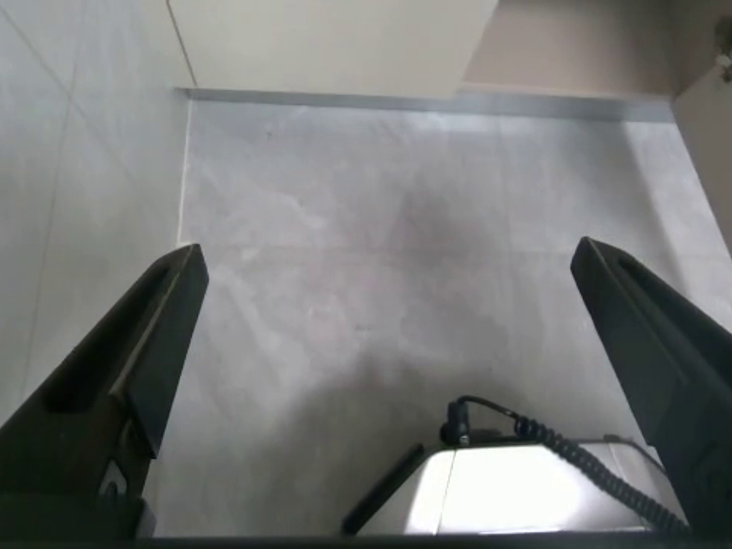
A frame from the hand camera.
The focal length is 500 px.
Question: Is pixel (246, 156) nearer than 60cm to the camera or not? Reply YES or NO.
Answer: NO

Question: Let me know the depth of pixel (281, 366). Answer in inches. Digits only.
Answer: 29.8

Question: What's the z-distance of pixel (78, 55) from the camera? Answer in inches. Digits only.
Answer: 16.6

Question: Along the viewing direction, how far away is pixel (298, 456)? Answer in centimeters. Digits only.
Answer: 72.8

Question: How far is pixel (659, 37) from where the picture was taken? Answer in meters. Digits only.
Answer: 0.817

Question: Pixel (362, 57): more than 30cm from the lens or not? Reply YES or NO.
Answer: YES

